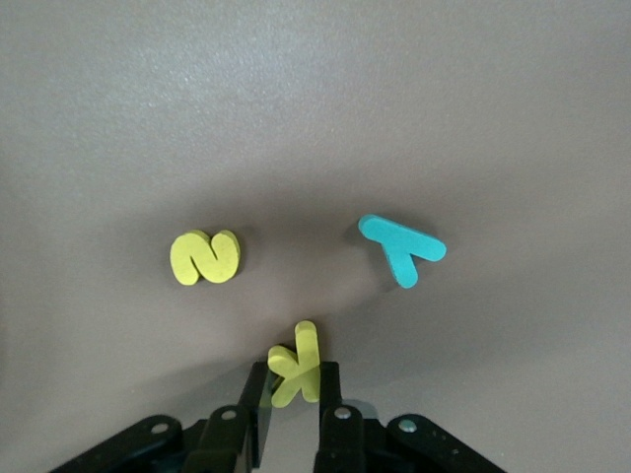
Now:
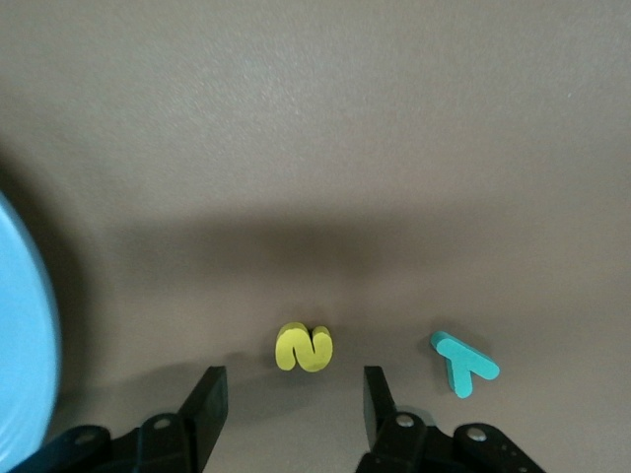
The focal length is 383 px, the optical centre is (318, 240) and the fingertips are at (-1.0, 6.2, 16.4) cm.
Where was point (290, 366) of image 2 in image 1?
[193, 279]
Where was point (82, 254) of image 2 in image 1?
out of view
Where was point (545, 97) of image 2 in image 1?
out of view
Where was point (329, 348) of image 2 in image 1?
[233, 250]
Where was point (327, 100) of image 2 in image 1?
out of view
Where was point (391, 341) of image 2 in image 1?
[311, 234]
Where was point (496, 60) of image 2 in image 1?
out of view
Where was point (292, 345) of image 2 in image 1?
[188, 254]
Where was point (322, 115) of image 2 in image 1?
out of view
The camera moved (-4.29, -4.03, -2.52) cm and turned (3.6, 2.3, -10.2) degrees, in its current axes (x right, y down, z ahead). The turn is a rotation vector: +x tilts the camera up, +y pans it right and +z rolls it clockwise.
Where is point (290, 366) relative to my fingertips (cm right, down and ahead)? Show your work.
In image 1: (193, 279)
Lens distortion: small
Without the rotation = (193, 279) rotated by (-3.6, -2.3, 10.2) degrees = (168, 279)
Shift in x = 168 − 290 = -122 px
Pixels from centre = 168 − 318 = -150 px
Depth = (focal length × move right − pixels from centre × move ahead) / shift = (383 × (-4.29) − (-150) × (-2.52)) / (-122) = (-1643.07 − 378) / (-122) = -2021.07 / (-122) = 16.6 cm
Right of the camera = (x − centre x) × depth / focal length = (290 − 318) × 16.6 / 383 = -1.2 cm
Down from the camera = (y − centre y) × depth / focal length = (366 − 240) × 16.6 / 383 = 5.5 cm
Offset = (right, down, depth) − fingertips = (-1.2, 5.5, 16.6) − (-1.0, 6.2, 16.4) = (-0.2, -0.7, 0.2) cm
Between the fingers? yes
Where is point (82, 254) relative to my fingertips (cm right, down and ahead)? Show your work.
In image 1: out of view, so can't triangulate
Estimated depth ≈ 15.4 cm
Right of the camera = (x − centre x) × depth / focal length = (82 − 318) × 15.4 / 383 = -9.5 cm
Down from the camera = (y − centre y) × depth / focal length = (254 − 240) × 15.4 / 383 = 0.6 cm
Offset = (right, down, depth) − fingertips = (-9.5, 0.6, 15.4) − (-1.0, 6.2, 16.4) = (-8.5, -5.6, -1.0) cm
Between the fingers? no
